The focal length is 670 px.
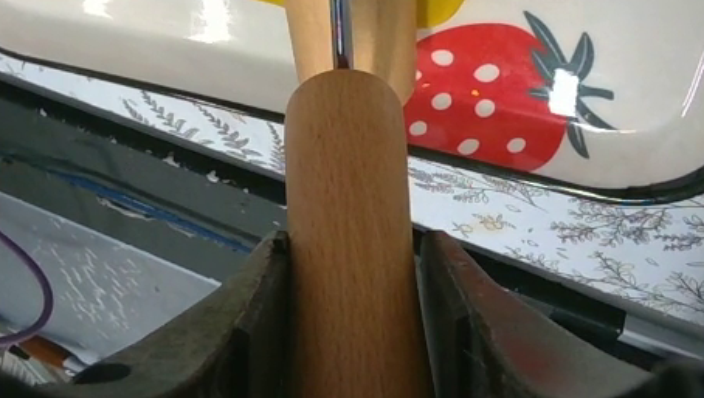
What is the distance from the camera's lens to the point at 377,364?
11.4cm

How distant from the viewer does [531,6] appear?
203mm

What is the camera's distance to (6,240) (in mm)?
554

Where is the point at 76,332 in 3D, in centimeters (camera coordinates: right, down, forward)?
(-29.3, 14.1, 72.9)

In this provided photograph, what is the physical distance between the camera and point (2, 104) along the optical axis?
0.401 m

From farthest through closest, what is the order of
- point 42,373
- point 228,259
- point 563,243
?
point 42,373, point 228,259, point 563,243

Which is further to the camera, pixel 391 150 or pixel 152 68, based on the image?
pixel 152 68

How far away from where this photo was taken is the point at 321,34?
0.603ft

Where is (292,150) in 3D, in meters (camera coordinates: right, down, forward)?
(-0.013, -0.011, 0.146)

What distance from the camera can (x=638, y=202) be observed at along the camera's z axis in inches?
9.27

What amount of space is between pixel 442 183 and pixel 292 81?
0.258ft

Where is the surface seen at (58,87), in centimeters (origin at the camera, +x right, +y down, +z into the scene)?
(-16.0, -6.1, 36.4)

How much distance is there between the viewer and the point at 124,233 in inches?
18.43

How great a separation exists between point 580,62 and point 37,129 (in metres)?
0.328

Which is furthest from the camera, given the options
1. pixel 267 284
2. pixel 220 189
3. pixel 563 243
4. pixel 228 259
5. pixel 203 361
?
pixel 228 259

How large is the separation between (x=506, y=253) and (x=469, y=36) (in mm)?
127

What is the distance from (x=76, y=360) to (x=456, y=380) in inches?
30.74

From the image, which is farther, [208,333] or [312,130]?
[312,130]

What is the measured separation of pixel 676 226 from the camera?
25.7 centimetres

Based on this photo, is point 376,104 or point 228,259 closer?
point 376,104

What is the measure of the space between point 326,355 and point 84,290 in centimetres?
54.4

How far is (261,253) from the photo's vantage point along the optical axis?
0.127 m

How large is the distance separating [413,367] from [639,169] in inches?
5.79
